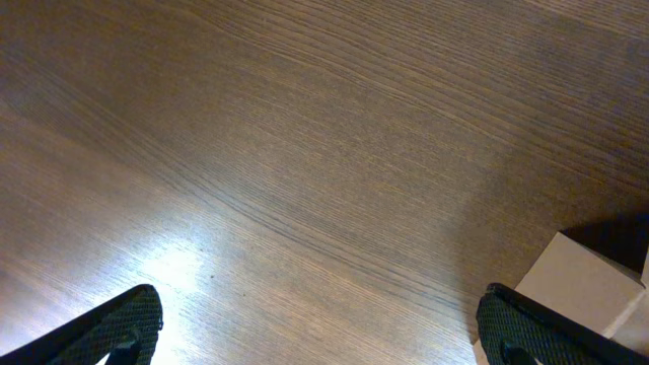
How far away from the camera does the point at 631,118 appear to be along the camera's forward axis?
0.25m

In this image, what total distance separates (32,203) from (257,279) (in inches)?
12.20

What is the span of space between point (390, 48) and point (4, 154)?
1.575ft

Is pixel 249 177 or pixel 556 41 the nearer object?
pixel 556 41

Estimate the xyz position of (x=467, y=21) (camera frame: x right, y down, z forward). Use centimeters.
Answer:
(11.7, -13.3, 26.9)

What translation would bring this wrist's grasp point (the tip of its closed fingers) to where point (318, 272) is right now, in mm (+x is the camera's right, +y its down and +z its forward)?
(-6, 57, 240)

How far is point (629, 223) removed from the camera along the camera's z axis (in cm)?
26.5

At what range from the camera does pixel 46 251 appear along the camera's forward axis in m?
0.42

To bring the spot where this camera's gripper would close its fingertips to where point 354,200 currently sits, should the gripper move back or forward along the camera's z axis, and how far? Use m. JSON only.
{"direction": "forward", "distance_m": 0.219}

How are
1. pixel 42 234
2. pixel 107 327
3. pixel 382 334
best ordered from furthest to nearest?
pixel 42 234 > pixel 382 334 > pixel 107 327

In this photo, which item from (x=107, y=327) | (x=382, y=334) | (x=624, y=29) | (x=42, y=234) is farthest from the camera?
(x=42, y=234)

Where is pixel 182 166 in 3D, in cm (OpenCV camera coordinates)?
(-15.4, -1.8, 35.1)

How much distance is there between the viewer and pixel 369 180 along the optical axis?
1.011 feet

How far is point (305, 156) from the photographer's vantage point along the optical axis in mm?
318

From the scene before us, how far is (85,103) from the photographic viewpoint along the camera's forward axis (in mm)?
367

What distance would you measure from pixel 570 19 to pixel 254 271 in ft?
1.18

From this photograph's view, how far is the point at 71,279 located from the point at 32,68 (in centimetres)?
25.8

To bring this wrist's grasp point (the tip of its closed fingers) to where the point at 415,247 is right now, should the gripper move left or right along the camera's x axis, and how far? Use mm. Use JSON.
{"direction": "right", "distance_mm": 85}

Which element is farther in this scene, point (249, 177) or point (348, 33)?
point (249, 177)

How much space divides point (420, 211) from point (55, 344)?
0.28 meters

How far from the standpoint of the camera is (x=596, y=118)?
0.850 ft

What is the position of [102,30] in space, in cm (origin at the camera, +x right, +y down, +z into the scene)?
(-23.8, -16.3, 34.8)

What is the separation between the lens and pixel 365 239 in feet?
1.04

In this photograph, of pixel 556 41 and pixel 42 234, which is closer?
pixel 556 41

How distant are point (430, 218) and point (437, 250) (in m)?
0.03

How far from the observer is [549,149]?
270 mm

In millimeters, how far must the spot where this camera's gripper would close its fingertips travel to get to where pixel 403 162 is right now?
222
